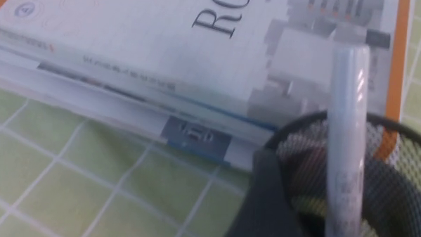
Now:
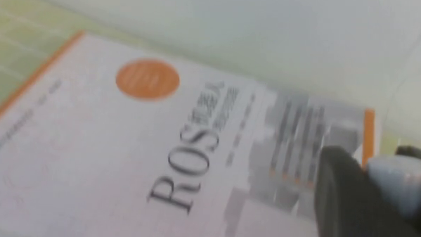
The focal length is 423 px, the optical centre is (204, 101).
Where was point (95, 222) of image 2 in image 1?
[147, 42]
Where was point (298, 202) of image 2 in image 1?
[335, 30]
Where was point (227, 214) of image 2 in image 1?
[267, 38]
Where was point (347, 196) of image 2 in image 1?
on the gripper
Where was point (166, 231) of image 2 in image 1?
[211, 50]
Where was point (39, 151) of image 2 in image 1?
out of view
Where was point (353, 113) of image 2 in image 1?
out of view
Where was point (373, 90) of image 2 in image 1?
out of view
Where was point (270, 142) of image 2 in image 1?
out of view
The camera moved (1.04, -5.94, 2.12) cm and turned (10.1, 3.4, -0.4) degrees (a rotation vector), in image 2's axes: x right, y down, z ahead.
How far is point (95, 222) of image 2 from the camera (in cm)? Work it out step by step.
Same point in image 1: (147, 42)
Lens distortion: small
Without the rotation = (147, 42) rotated by (-10.1, -3.4, 0.4) degrees = (122, 116)
Parallax in y = 116 - 222 = -106 px
Pixels from centre = 116 - 101 = 15 px
Depth = (focal length × move down - pixels from centre × move ahead) / parallax = (423 × (-5.94) - 15 × 2.12) / (-106) = (-2512.62 - 31.8) / (-106) = -2544.42 / (-106) = 24.0 cm
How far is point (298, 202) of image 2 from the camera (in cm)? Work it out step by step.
Same point in image 1: (335, 30)
Lens distortion: small
Without the rotation = (335, 30) rotated by (-10.1, -3.4, 0.4) degrees = (307, 107)
Parallax in y = 107 - 202 = -95 px
Pixels from centre = 107 - 101 = 6 px
Depth = (focal length × move down - pixels from centre × move ahead) / parallax = (423 × (-5.94) - 6 × 2.12) / (-95) = (-2512.62 - 12.72) / (-95) = -2525.34 / (-95) = 26.6 cm
